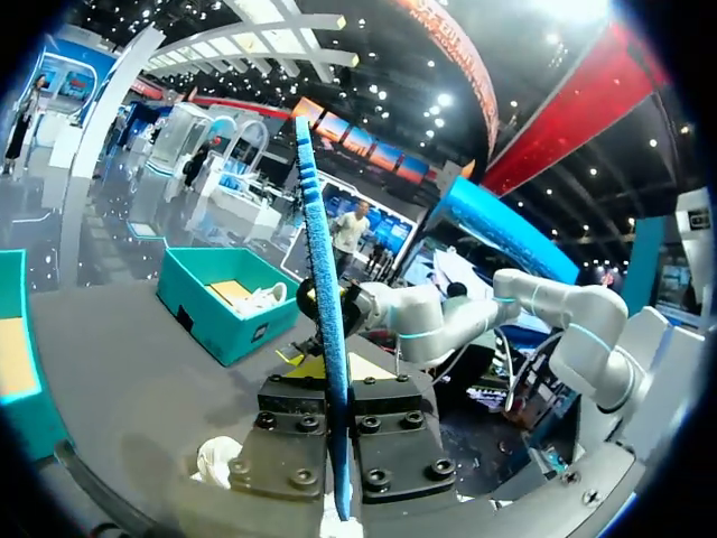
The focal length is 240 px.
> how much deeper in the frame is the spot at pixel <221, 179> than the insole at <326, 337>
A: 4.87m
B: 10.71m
A
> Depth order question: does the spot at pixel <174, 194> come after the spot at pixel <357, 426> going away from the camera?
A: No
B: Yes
B
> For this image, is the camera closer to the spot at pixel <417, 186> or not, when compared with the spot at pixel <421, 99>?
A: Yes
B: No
B
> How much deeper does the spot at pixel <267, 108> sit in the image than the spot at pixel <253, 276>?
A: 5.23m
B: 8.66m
A
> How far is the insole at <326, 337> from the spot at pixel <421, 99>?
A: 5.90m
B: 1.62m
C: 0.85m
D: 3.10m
A
